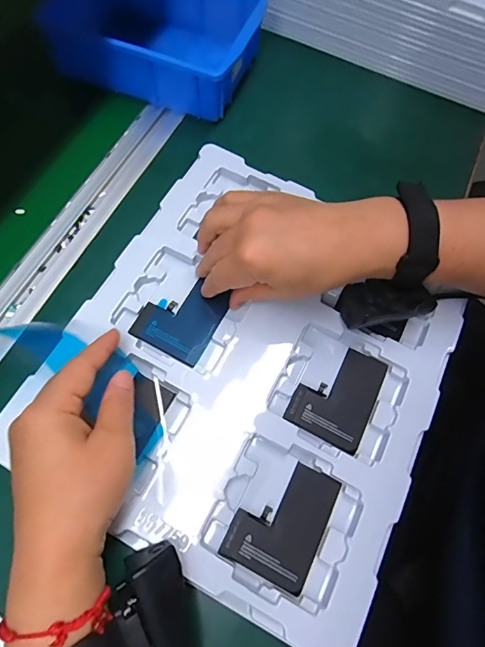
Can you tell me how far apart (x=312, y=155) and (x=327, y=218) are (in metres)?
0.41

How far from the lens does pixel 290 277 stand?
293mm

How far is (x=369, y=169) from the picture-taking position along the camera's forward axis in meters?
0.64

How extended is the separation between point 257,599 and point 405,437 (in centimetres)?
14.9

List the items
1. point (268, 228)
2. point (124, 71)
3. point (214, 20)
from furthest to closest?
1. point (214, 20)
2. point (124, 71)
3. point (268, 228)

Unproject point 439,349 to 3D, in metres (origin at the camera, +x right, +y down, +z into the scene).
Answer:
(0.160, 0.020, 0.351)

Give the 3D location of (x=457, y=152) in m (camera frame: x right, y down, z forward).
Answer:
(0.281, -0.225, 0.545)

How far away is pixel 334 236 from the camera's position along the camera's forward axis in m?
0.28

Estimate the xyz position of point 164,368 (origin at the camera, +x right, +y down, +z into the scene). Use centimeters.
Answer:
(-5.9, 3.3, 33.2)

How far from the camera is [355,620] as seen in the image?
28.3cm

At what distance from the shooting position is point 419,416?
332 mm

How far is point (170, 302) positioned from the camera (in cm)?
35.8

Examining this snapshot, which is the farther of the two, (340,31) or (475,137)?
(475,137)

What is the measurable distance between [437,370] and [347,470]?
11.0cm

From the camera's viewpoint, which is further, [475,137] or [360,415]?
[475,137]

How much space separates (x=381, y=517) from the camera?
0.31 meters

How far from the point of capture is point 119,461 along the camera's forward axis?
0.812 feet

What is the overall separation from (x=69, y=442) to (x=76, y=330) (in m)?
0.11

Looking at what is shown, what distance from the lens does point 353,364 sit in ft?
1.15

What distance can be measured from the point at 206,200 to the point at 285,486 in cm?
25.3

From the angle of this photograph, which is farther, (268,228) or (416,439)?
(416,439)

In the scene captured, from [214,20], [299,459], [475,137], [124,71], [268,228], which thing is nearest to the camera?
[268,228]

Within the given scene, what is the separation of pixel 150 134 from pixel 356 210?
0.834ft
